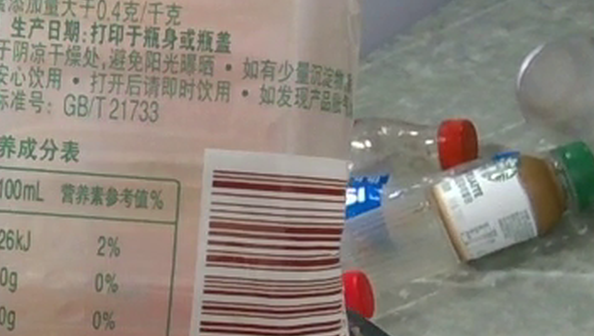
Depth reading at point (93, 2)?
80 mm

Please report the distance between the lens and point (171, 164).
81 mm

Measure point (36, 284) to point (490, 238), straight line.
417 mm

Point (490, 238) is how far from the camera?
467 mm

Point (171, 164) is how far from point (294, 292)?
21 mm

Along the viewing direction, how far away is point (112, 247)?
79 mm

Please tell me whether point (294, 292) or point (436, 61) is farther from the camera.
Point (436, 61)

